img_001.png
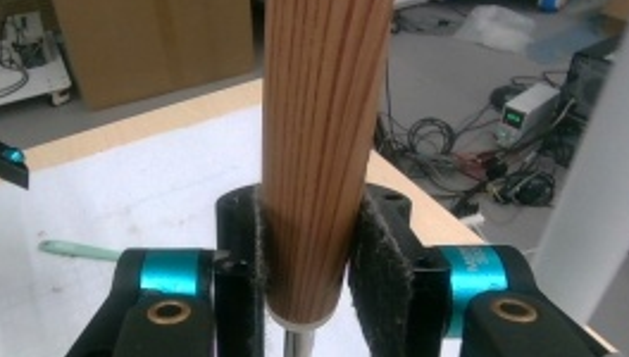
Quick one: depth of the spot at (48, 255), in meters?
0.53
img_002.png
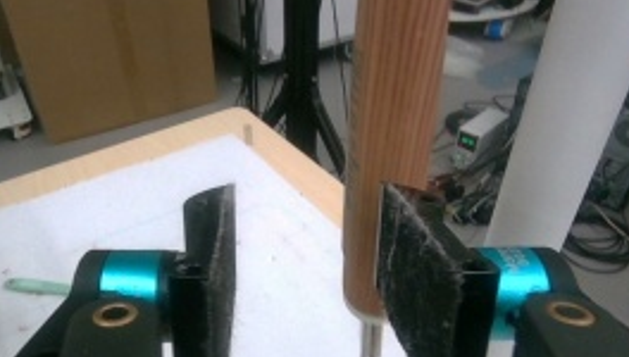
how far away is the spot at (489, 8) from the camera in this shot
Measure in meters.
2.85
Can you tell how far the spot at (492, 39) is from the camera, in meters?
2.86
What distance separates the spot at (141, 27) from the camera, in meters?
1.94
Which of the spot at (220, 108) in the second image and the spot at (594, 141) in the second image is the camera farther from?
spot at (220, 108) in the second image
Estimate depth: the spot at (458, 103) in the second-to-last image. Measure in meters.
2.07
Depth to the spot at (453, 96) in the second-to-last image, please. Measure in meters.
2.11
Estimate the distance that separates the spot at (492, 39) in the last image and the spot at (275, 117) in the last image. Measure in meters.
1.67
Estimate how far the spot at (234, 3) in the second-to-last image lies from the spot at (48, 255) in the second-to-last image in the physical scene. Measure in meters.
1.73
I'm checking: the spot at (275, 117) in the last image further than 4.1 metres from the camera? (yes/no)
no
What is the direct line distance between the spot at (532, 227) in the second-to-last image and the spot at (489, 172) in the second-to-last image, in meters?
0.23
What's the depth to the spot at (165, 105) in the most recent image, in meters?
2.16
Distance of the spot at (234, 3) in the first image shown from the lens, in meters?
2.08
